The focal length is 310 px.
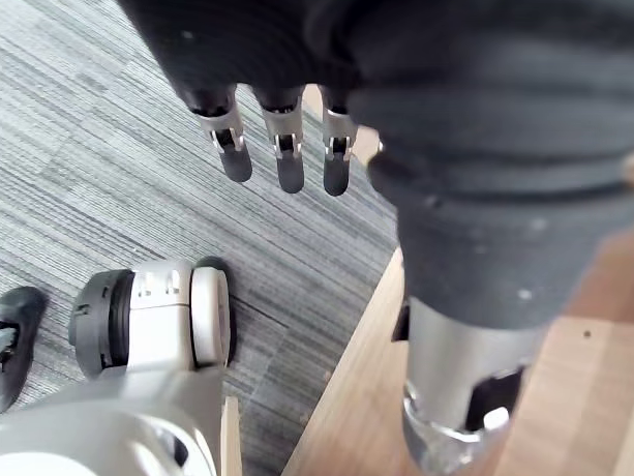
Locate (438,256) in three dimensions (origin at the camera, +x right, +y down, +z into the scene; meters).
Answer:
(0.019, 0.003, 0.049)

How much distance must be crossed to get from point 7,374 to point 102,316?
0.363 m

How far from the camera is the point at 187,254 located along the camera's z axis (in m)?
0.542

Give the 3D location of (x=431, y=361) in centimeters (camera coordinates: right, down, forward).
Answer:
(2.3, 2.4, 6.0)

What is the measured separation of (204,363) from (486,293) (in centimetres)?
26.0

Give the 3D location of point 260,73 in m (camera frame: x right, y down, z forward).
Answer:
(-0.011, -0.031, 0.060)

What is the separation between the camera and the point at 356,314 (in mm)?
612

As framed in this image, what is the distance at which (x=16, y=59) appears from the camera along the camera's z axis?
508mm

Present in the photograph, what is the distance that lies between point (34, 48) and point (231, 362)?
60.4cm

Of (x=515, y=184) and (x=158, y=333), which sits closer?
(x=515, y=184)

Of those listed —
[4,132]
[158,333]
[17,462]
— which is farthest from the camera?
[4,132]

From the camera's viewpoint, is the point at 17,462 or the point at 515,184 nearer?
the point at 515,184

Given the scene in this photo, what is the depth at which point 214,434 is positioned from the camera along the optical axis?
0.161m

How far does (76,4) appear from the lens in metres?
0.539

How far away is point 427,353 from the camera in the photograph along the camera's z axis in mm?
60

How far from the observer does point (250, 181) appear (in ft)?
1.916

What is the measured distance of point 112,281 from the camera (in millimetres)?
256

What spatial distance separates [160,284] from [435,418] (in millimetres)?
243

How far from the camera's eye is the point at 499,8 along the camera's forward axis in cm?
3.4

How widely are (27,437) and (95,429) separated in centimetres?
2.4

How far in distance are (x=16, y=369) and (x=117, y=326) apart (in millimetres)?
369

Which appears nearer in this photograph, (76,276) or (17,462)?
(17,462)

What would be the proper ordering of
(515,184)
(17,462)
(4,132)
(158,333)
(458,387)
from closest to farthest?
(515,184) → (458,387) → (17,462) → (158,333) → (4,132)
